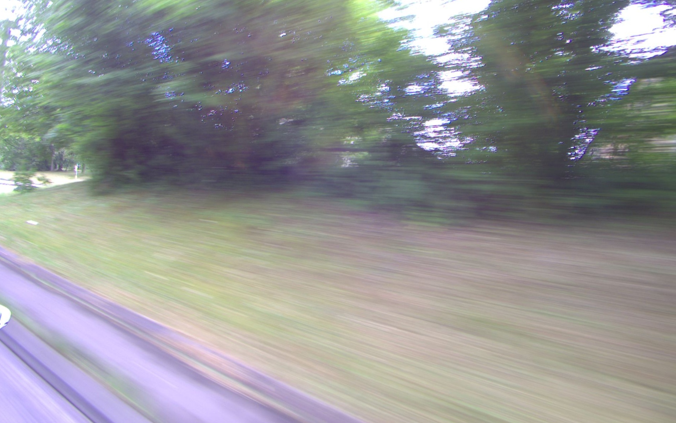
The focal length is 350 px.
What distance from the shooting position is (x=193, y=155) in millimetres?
10931

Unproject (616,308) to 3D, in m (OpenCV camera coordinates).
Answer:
(2.76, 0.92, 3.44)

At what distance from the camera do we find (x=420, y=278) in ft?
14.4

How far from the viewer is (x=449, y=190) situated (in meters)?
5.83

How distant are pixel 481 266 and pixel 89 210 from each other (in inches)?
389

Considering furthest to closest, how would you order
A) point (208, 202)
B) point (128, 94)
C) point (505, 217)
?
point (208, 202), point (128, 94), point (505, 217)

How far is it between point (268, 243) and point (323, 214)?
1.23 metres

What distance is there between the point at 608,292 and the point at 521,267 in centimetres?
86

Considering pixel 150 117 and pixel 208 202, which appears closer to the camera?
pixel 208 202

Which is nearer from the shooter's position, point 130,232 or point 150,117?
point 130,232

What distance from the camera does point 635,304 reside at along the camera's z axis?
11.2ft

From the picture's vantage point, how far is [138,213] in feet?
27.9

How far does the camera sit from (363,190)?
7.53 meters

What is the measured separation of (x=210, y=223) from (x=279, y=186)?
2.20m

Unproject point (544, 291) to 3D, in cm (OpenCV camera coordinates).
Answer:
(226, 84, 381)

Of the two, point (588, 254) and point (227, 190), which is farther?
point (227, 190)

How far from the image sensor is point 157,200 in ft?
31.1

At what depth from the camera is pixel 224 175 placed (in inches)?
377

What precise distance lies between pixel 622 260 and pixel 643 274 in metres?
0.30

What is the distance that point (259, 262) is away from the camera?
5.18 meters

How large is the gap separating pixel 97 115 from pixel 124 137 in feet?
3.08

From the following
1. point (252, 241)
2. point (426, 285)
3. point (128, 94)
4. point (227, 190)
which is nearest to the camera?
point (426, 285)

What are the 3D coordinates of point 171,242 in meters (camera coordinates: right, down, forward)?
(-3.03, 0.55, 6.42)
